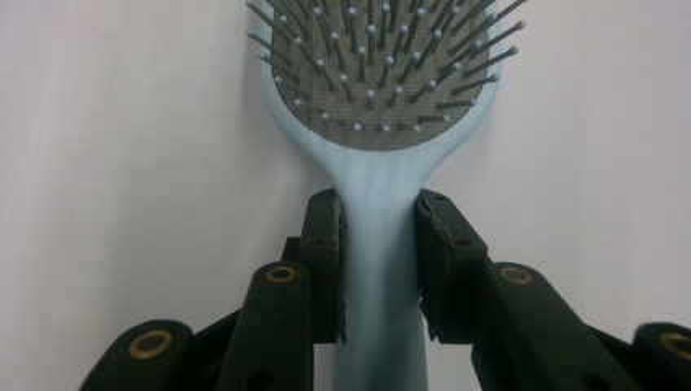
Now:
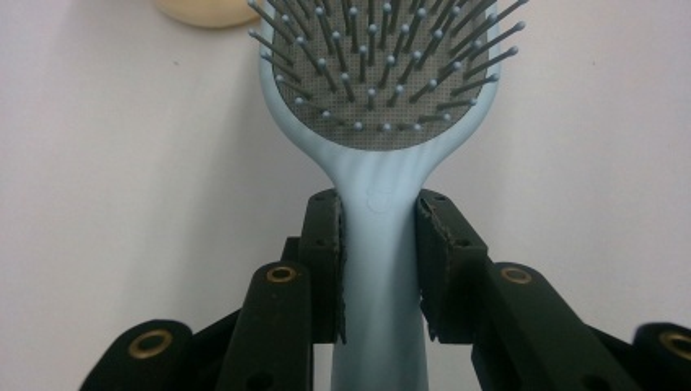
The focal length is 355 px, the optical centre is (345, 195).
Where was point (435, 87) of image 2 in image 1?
moved
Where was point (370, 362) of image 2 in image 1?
moved
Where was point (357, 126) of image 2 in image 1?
moved
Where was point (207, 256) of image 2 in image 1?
[44, 263]
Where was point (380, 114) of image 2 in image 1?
moved
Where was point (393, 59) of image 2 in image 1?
moved
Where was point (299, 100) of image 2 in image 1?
moved
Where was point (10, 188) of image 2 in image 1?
out of view
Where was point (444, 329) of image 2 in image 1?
on the gripper
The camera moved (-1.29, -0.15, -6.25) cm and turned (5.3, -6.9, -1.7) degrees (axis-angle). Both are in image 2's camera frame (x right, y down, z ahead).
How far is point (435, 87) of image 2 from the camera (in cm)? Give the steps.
Match in image 1: it moved, so can't triangulate
Estimated depth ≈ 9.4 cm
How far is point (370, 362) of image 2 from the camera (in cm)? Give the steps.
Match in image 1: it moved, so can't triangulate
Estimated depth ≈ 8.2 cm
